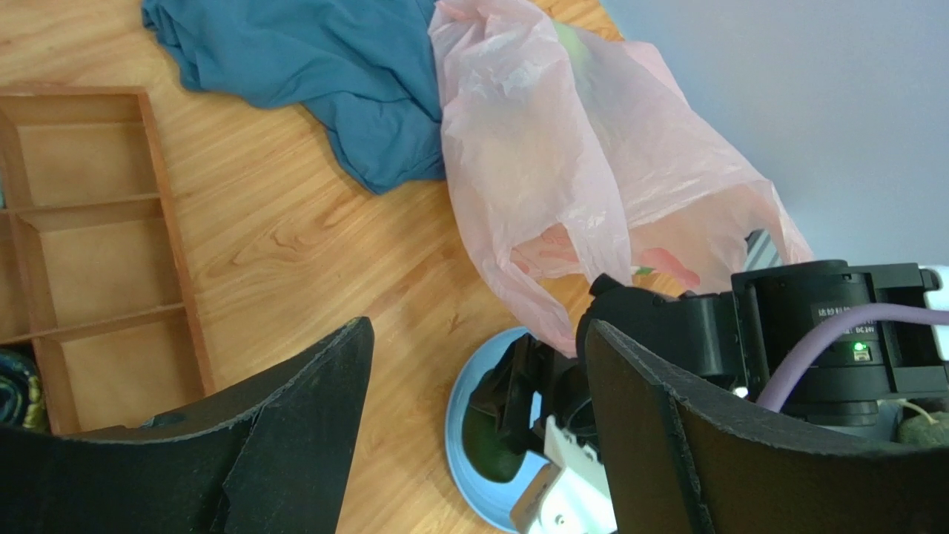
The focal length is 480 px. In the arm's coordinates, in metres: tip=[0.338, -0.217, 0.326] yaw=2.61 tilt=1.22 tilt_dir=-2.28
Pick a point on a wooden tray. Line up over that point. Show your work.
Wooden tray: pixel (97, 294)
Going straight down, the gripper lands at: (325, 388)
Error right in the picture ≈ -0.174 m
Error up in the picture ≈ 0.061 m
Picture right, in the arm's axes = (cos(yaw), sin(yaw)) = (cos(2.61), sin(2.61)) = (-0.862, 0.507)
Picture up, in the arm's axes = (-sin(yaw), cos(yaw)) = (-0.507, -0.862)
Move = error right * picture right + error up * picture up = -0.174 * (-0.862, 0.507) + 0.061 * (-0.507, -0.862) = (0.119, -0.141) m
Goal = tip + move = (0.338, -0.217) + (0.119, -0.141) = (0.457, -0.358) m
Length of the move = sqrt(0.119^2 + (-0.141)^2) = 0.185 m
Lined up to begin with (within 0.02 m)? 0.185 >= 0.02, so no
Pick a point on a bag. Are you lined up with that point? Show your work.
Bag: pixel (601, 186)
Going straight down, the gripper lands at: (325, 388)
Error right in the picture ≈ 0.179 m
Error up in the picture ≈ 0.160 m
Picture right, in the arm's axes = (cos(yaw), sin(yaw)) = (cos(2.61), sin(2.61)) = (-0.862, 0.507)
Picture up, in the arm's axes = (-sin(yaw), cos(yaw)) = (-0.507, -0.862)
Move = error right * picture right + error up * picture up = 0.179 * (-0.862, 0.507) + 0.160 * (-0.507, -0.862) = (-0.235, -0.047) m
Goal = tip + move = (0.338, -0.217) + (-0.235, -0.047) = (0.103, -0.264) m
Length of the move = sqrt((-0.235)^2 + (-0.047)^2) = 0.240 m
Lined up (within 0.02 m)? 0.240 >= 0.02, so no
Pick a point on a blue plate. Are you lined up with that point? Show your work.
Blue plate: pixel (492, 498)
Going straight down, the gripper lands at: (325, 388)
Error right in the picture ≈ 0.164 m
Error up in the picture ≈ -0.096 m
Picture right, in the arm's axes = (cos(yaw), sin(yaw)) = (cos(2.61), sin(2.61)) = (-0.862, 0.507)
Picture up, in the arm's axes = (-sin(yaw), cos(yaw)) = (-0.507, -0.862)
Move = error right * picture right + error up * picture up = 0.164 * (-0.862, 0.507) + (-0.096) * (-0.507, -0.862) = (-0.093, 0.166) m
Goal = tip + move = (0.338, -0.217) + (-0.093, 0.166) = (0.245, -0.051) m
Length of the move = sqrt((-0.093)^2 + 0.166^2) = 0.190 m
Lined up (within 0.02 m)? 0.190 >= 0.02, so no
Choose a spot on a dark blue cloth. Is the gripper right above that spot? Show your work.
Dark blue cloth: pixel (334, 54)
Going straight down, the gripper lands at: (325, 388)
Error right in the picture ≈ -0.031 m
Error up in the picture ≈ 0.304 m
Picture right, in the arm's axes = (cos(yaw), sin(yaw)) = (cos(2.61), sin(2.61)) = (-0.862, 0.507)
Picture up, in the arm's axes = (-sin(yaw), cos(yaw)) = (-0.507, -0.862)
Move = error right * picture right + error up * picture up = -0.031 * (-0.862, 0.507) + 0.304 * (-0.507, -0.862) = (-0.127, -0.278) m
Goal = tip + move = (0.338, -0.217) + (-0.127, -0.278) = (0.211, -0.495) m
Length of the move = sqrt((-0.127)^2 + (-0.278)^2) = 0.306 m
Lined up (within 0.02 m)? 0.306 >= 0.02, so no
